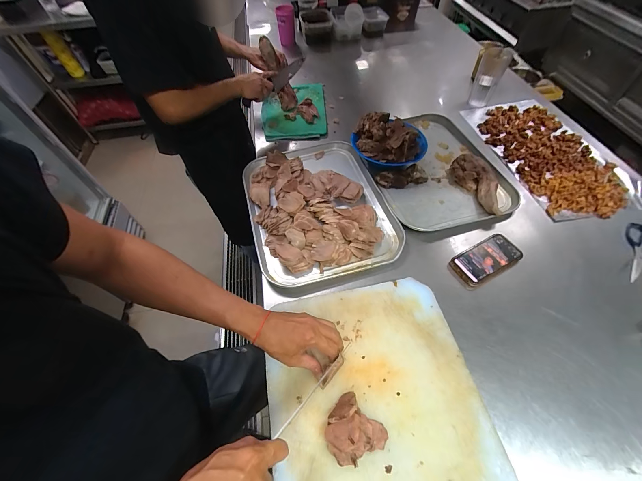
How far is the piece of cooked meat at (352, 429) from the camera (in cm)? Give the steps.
Edge pixels: (343, 393), (382, 449)
Actual size parallel to the image plane ≈ 10.3 cm
Size in pixels = √((382 - 343)² + (449 - 393)²) = 68 px
Focal length ≈ 270 px
Distance = focal length × actual size / size in pixels = 270 × 10.3 / 68 = 40.9 cm
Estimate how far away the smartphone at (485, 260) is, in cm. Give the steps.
Edge pixels: (457, 276), (514, 244)
Actual size parallel to the image plane ≈ 15.2 cm
Size in pixels = √((514 - 457)² + (276 - 244)²) = 65 px
Distance = focal length × actual size / size in pixels = 270 × 15.2 / 65 = 63.1 cm
